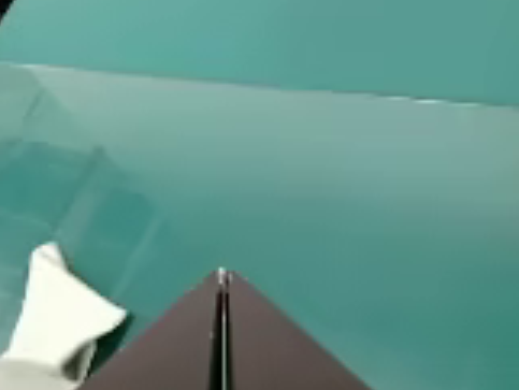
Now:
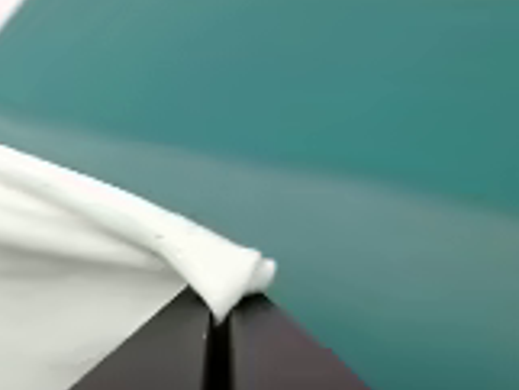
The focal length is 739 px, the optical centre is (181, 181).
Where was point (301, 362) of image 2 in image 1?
on the gripper
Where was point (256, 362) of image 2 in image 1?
on the gripper
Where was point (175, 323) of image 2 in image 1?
on the gripper
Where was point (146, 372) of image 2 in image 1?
on the gripper
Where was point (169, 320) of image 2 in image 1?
on the gripper
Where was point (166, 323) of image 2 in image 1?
on the gripper
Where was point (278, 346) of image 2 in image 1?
on the gripper
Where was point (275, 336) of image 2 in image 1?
on the gripper
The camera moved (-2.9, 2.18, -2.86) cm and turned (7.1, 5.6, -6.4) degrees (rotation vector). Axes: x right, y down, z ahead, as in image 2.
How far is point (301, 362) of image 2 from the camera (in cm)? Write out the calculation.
In image 1: it moves with the camera, so can't triangulate
Estimated depth ≈ 12.1 cm
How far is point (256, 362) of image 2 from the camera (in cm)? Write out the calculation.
In image 1: it moves with the camera, so can't triangulate
Estimated depth ≈ 12.2 cm
